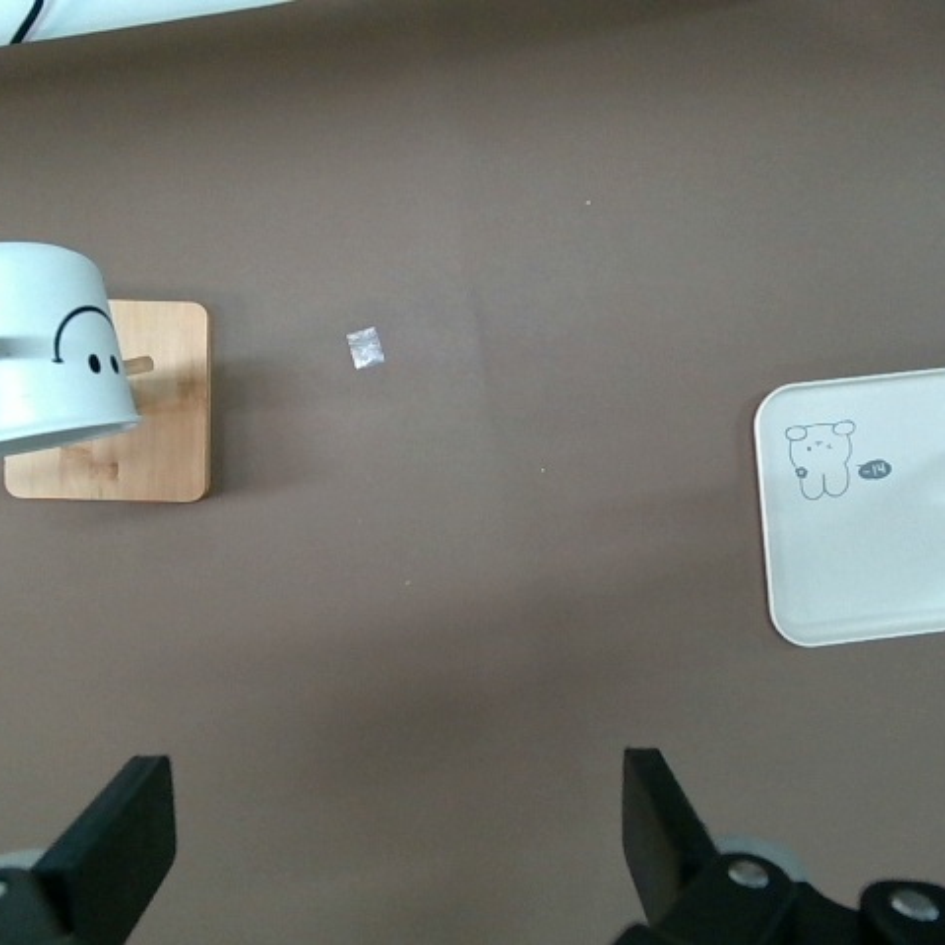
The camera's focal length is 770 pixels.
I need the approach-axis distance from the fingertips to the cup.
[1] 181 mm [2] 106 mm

1

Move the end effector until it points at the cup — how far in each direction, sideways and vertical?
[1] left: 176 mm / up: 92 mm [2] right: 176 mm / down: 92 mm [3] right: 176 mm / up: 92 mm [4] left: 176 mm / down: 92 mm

1

